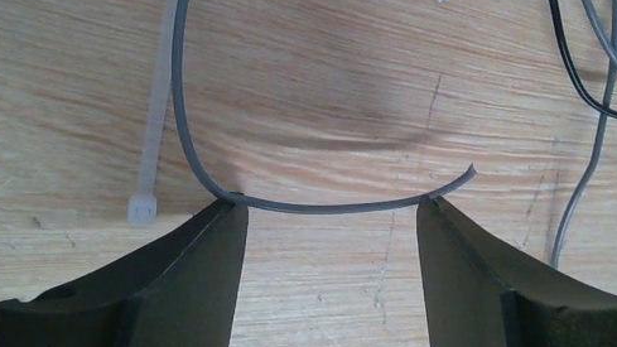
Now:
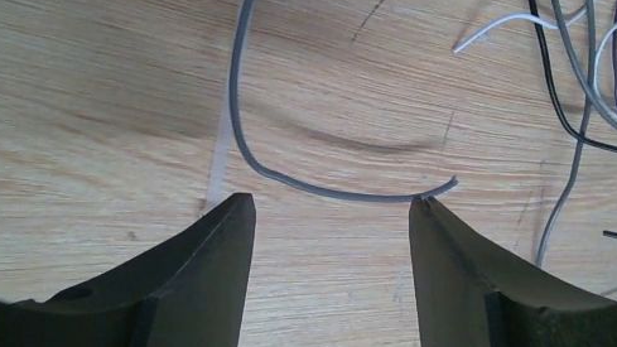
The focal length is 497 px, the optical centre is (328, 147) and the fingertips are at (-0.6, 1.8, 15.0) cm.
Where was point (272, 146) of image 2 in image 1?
[209, 115]
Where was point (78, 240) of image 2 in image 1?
out of view
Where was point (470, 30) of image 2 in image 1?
out of view
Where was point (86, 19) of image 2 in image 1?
out of view
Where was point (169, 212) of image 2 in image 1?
[82, 194]
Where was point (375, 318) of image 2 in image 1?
[352, 326]
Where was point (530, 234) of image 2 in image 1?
[542, 227]
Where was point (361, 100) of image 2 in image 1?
[320, 59]
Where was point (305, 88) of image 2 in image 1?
[248, 43]
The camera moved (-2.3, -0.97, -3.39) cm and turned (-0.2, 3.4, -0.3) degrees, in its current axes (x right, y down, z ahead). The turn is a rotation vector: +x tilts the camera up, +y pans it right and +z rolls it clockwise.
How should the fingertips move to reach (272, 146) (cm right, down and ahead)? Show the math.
Match in image 1: (209, 115)
Lens distortion: small
Corrected for the turn = (209, 115) rotated by (0.2, -3.4, 0.3) degrees = (177, 112)
Shift in x = 177 - 272 = -95 px
Pixels from centre = 177 - 328 = -151 px
Depth = (focal length × move right - pixels from centre × move ahead) / shift = (497 × (-2.3) - (-151) × (-3.39)) / (-95) = (-1143.1 - 511.89) / (-95) = -1654.99 / (-95) = 17.4 cm
Right of the camera = (x - centre x) × depth / focal length = (272 - 328) × 17.4 / 497 = -2.0 cm
Down from the camera = (y - centre y) × depth / focal length = (146 - 147) × 17.4 / 497 = 0.0 cm
Offset = (right, down, depth) - fingertips = (-2.0, 0.0, 17.4) - (-0.6, 1.8, 15.0) = (-1.4, -1.8, 2.4) cm
Between the fingers? no
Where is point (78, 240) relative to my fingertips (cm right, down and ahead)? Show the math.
Match in image 1: out of view, so can't triangulate
Depth by eye ≈ 16.0 cm
Right of the camera = (x - centre x) × depth / focal length = (78 - 328) × 16.0 / 497 = -8.0 cm
Down from the camera = (y - centre y) × depth / focal length = (240 - 147) × 16.0 / 497 = 3.0 cm
Offset = (right, down, depth) - fingertips = (-8.0, 3.0, 16.0) - (-0.6, 1.8, 15.0) = (-7.4, 1.2, 1.0) cm
Between the fingers? no
